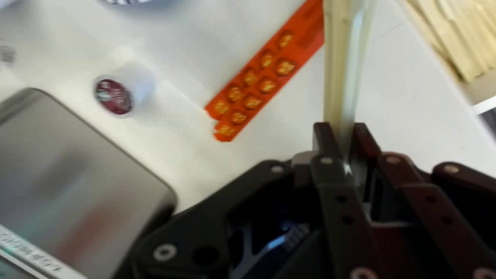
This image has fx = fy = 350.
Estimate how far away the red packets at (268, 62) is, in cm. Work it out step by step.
True span ≈ 4.1 cm
Edges: (257, 52), (287, 81)
Span in the image = √((287 − 257)² + (81 − 52)²) = 42 px
Depth = focal length × true span ÷ span in the image = 350 × 4.1 ÷ 42 = 34.2 cm
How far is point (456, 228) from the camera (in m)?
0.09
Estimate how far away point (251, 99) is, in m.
0.35
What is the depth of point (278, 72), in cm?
32.7
